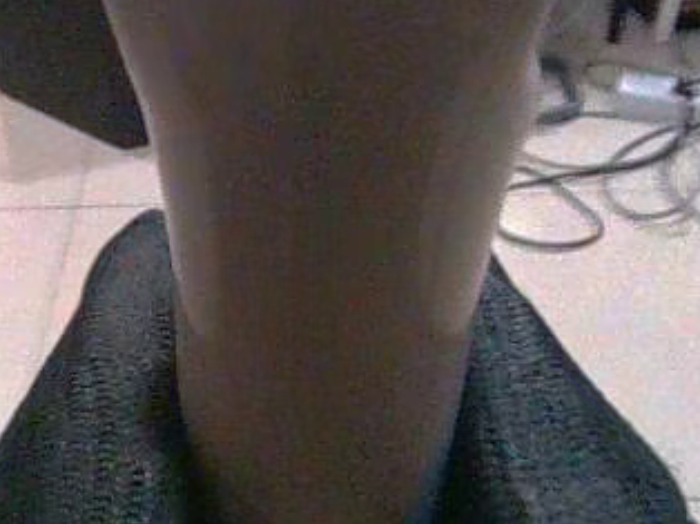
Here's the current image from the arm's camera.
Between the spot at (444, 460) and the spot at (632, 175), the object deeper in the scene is the spot at (632, 175).
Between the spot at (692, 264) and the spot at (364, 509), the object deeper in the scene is the spot at (692, 264).
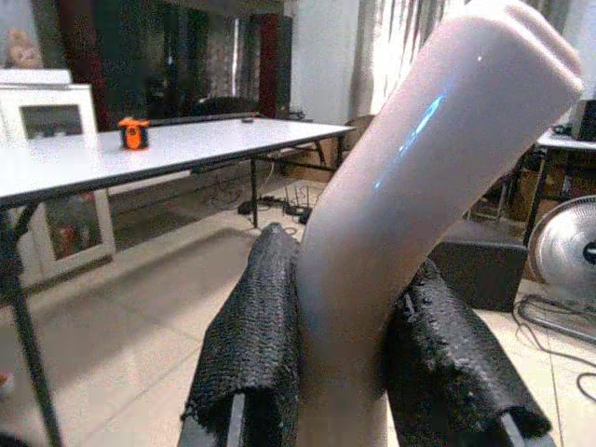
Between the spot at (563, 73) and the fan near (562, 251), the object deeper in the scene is the fan near (562, 251).
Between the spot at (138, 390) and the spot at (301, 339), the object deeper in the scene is the spot at (138, 390).
